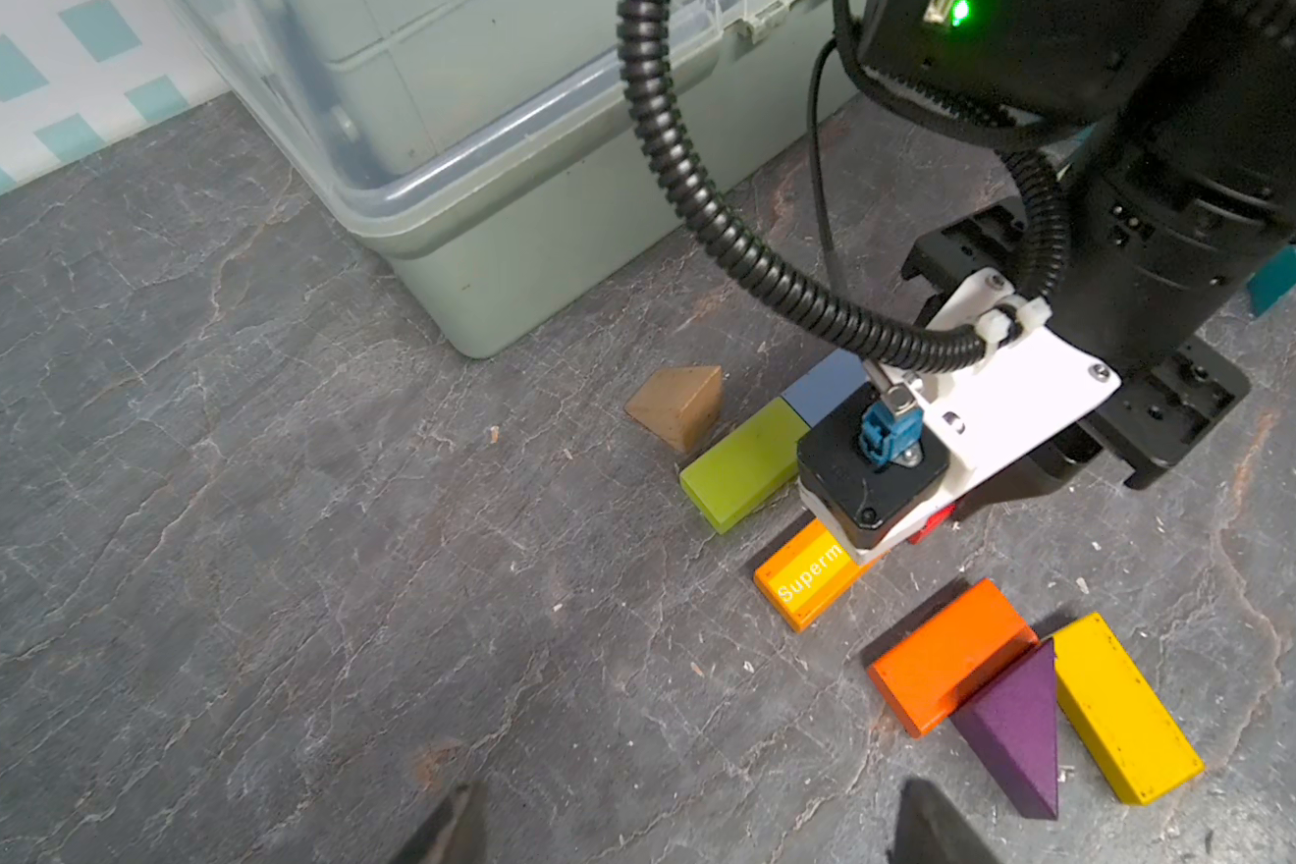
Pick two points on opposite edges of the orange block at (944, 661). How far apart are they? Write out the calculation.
Real size ≈ 6.2 cm
Opposite edges: (890, 706), (1012, 607)
Size in the image = sqrt((1012 - 890)^2 + (706 - 607)^2) = 157 px
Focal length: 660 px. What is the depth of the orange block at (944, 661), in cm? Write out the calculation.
Depth = focal length * real size / size in the image = 660 * 6.2 / 157 = 26.1 cm
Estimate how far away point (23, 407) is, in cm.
35.1
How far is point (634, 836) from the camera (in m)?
0.25
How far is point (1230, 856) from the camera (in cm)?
23.7
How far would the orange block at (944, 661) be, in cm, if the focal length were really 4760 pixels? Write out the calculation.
Depth = focal length * real size / size in the image = 4760 * 6.2 / 157 = 188.0 cm
